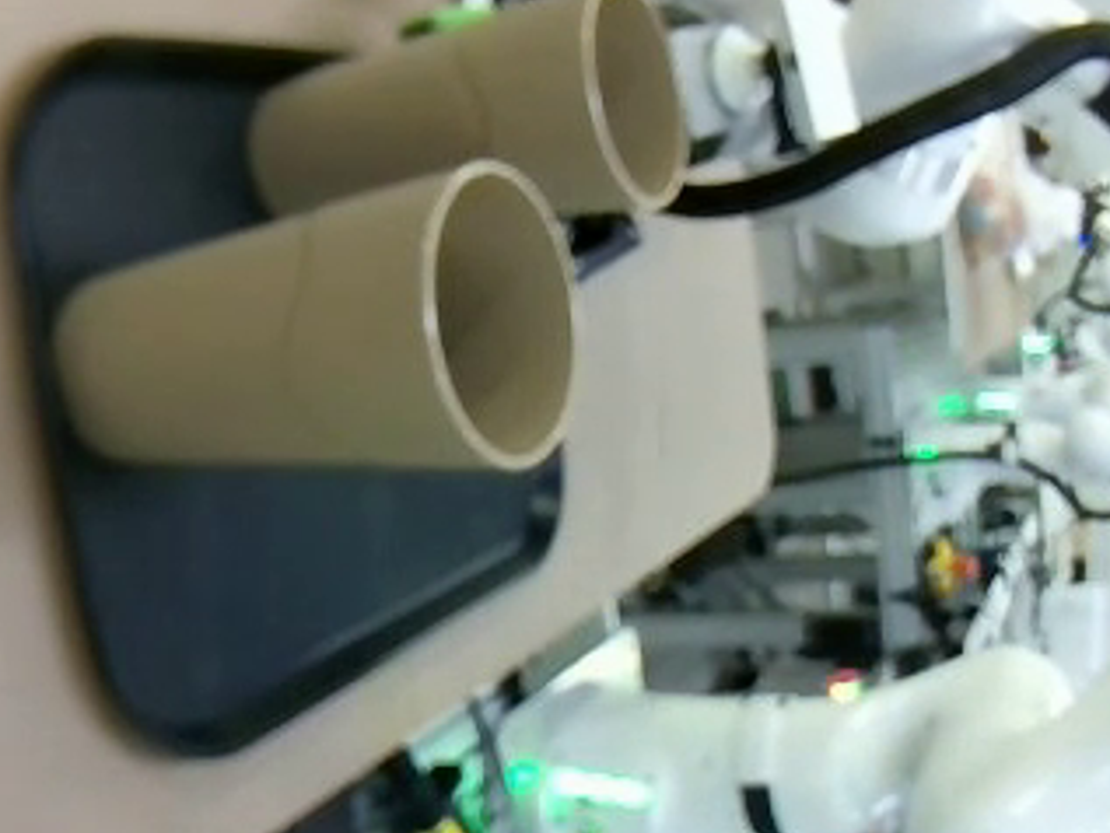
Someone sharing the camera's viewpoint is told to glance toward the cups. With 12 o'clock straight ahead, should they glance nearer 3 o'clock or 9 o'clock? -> 9 o'clock
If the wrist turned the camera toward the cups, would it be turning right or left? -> left
